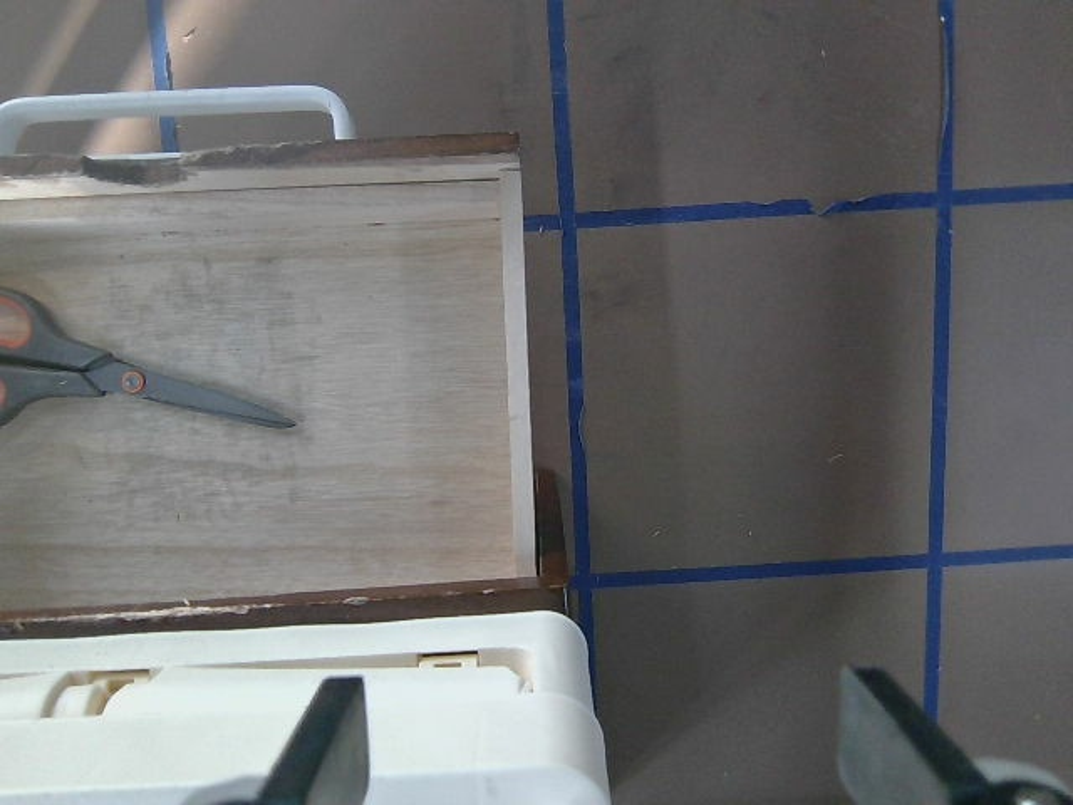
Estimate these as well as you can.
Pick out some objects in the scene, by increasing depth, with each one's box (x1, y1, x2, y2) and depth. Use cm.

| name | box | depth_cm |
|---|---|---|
| white plastic container | [0, 612, 609, 805] | 23.1 |
| scissors | [0, 288, 295, 428] | 37.2 |
| wooden drawer | [0, 136, 565, 634] | 38.0 |

